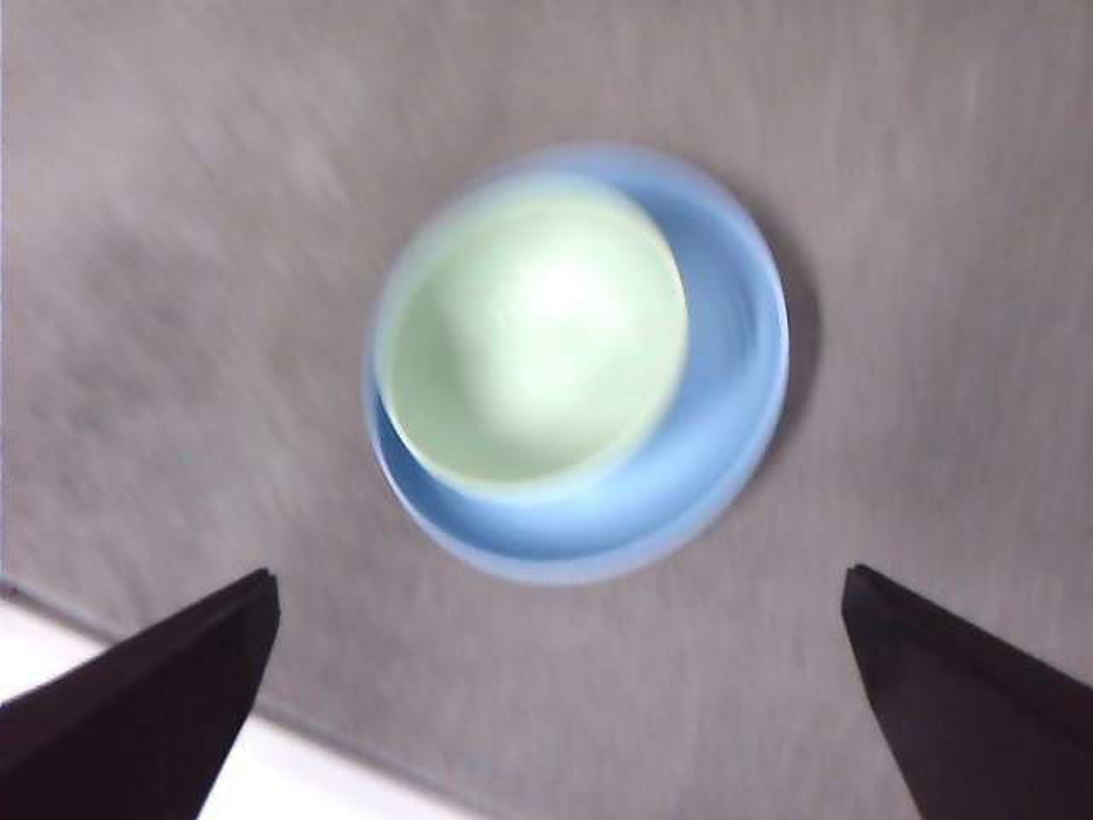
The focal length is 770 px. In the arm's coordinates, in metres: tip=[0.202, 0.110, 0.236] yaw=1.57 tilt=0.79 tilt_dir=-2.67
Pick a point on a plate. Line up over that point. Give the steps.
Plate: pixel (718, 426)
Going straight down, the gripper lands at: (782, 635)
Error right in the image ≈ -0.017 m
Error up in the image ≈ 0.085 m
Image right, in the arm's axes = (cos(yaw), sin(yaw)) = (cos(1.57), sin(1.57)) = (0.001, 1.000)
Image up, in the arm's axes = (-sin(yaw), cos(yaw)) = (-1.000, 0.001)
Move = error right * image right + error up * image up = -0.017 * (0.001, 1.000) + 0.085 * (-1.000, 0.001) = (-0.085, -0.017) m
New position = tip + move = (0.202, 0.110) + (-0.085, -0.017) = (0.117, 0.093) m
Length of the move = sqrt((-0.085)^2 + (-0.017)^2) = 0.087 m
Lined up before the move (within 0.02 m)? 0.087 >= 0.02, so no
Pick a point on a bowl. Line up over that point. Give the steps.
Bowl: pixel (531, 335)
Going straight down, the gripper lands at: (782, 635)
Error right in the image ≈ -0.101 m
Error up in the image ≈ 0.137 m
Image right, in the arm's axes = (cos(yaw), sin(yaw)) = (cos(1.57), sin(1.57)) = (0.001, 1.000)
Image up, in the arm's axes = (-sin(yaw), cos(yaw)) = (-1.000, 0.001)
Move = error right * image right + error up * image up = -0.101 * (0.001, 1.000) + 0.137 * (-1.000, 0.001) = (-0.137, -0.101) m
New position = tip + move = (0.202, 0.110) + (-0.137, -0.101) = (0.065, 0.009) m
Length of the move = sqrt((-0.137)^2 + (-0.101)^2) = 0.170 m
Lined up before the move (within 0.02 m)? 0.170 >= 0.02, so no
